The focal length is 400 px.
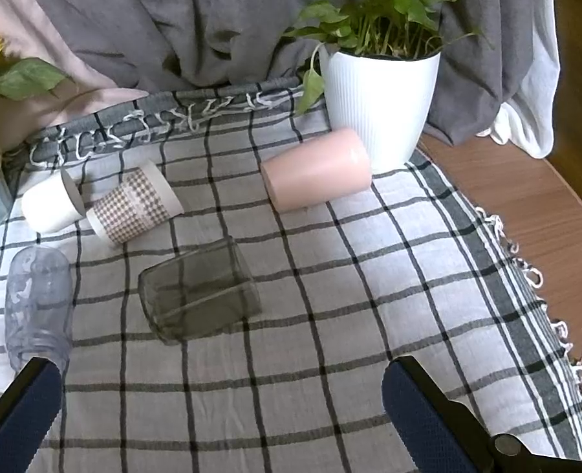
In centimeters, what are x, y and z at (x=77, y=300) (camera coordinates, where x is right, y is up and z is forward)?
(-22.4, -6.8, 37.4)

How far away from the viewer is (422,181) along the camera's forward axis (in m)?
0.471

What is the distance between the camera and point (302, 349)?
0.339 m

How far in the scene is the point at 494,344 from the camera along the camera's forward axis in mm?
329

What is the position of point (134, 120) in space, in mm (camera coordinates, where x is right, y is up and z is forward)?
(-228, 175, 541)

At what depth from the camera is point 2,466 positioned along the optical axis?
5.9 centimetres

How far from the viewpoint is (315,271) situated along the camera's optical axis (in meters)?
0.394

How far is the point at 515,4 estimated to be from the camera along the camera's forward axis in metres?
0.376

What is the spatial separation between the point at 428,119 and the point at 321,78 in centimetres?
21.6

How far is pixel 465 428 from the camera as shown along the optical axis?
76 mm

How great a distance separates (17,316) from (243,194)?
28.5 centimetres

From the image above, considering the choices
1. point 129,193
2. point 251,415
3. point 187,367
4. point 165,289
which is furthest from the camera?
point 129,193

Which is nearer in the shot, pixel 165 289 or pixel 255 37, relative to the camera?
pixel 165 289

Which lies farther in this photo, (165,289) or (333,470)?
(165,289)

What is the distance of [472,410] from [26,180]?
0.650 meters

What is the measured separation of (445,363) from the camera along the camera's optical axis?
32.1 cm

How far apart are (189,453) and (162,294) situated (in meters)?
0.150

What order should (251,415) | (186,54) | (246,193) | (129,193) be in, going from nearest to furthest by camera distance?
(251,415) < (129,193) < (246,193) < (186,54)

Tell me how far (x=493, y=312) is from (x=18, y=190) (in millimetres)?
647

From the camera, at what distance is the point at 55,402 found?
3.55 inches

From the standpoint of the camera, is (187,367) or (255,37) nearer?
(187,367)

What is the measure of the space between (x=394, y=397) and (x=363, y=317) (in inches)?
10.10

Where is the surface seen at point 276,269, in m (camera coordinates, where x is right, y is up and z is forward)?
(-0.014, -0.033, 0.396)
